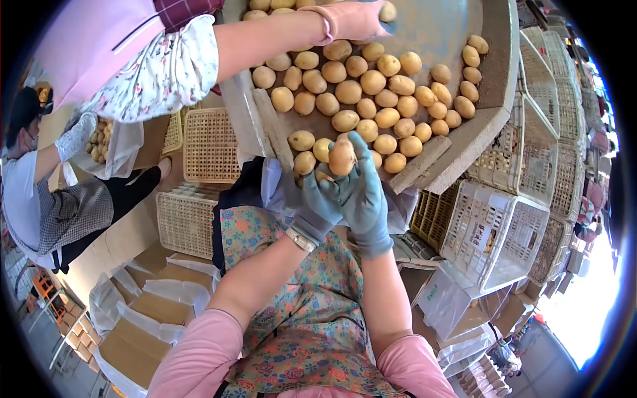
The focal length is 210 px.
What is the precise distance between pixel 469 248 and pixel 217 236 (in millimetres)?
806

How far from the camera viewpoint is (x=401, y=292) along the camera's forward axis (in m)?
0.323

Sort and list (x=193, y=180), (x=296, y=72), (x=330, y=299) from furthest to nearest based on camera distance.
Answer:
(x=193, y=180), (x=330, y=299), (x=296, y=72)

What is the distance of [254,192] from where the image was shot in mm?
537

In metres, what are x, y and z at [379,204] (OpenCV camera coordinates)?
(0.100, 0.002, 0.290)

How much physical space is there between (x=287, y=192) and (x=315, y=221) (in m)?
0.298

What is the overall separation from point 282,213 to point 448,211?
691 millimetres

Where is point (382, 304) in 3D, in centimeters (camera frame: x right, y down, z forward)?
(13.1, 18.4, 32.7)

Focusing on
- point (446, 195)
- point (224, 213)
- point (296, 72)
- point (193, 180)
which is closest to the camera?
point (296, 72)

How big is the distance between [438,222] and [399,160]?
23.43 inches

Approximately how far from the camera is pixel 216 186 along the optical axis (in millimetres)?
1146

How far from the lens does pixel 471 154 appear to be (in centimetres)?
29.4

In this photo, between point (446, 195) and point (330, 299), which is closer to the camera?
point (330, 299)

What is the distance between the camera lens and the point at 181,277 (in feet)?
2.519

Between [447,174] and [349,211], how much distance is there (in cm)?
19.9

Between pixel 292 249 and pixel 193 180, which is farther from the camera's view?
pixel 193 180

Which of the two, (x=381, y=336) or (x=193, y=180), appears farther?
(x=193, y=180)

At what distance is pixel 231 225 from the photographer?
1.263 feet

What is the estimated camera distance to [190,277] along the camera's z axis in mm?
797

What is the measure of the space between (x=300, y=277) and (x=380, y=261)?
1.008ft

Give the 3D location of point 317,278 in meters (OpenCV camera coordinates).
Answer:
(0.019, 0.228, 0.601)

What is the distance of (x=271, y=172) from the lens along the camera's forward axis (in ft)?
1.719

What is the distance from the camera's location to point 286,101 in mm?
338
